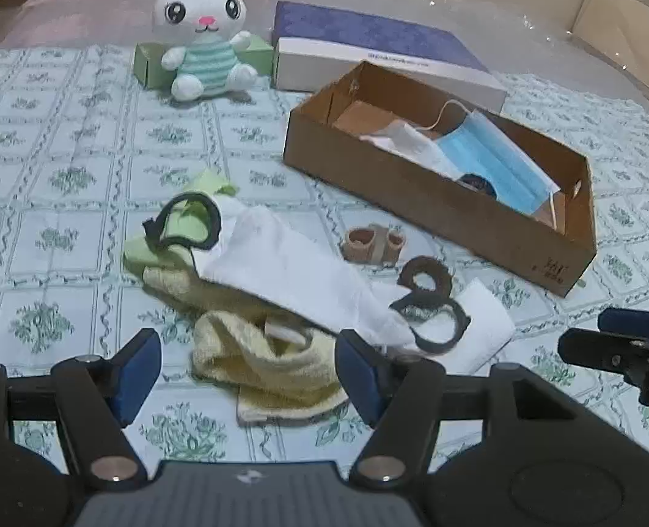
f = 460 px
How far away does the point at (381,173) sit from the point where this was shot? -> 43.8 centimetres
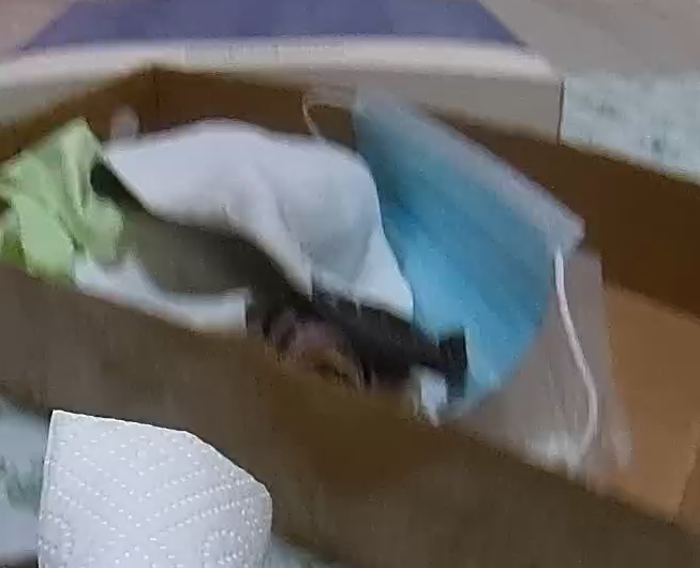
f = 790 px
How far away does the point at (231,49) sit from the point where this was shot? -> 49.0 centimetres
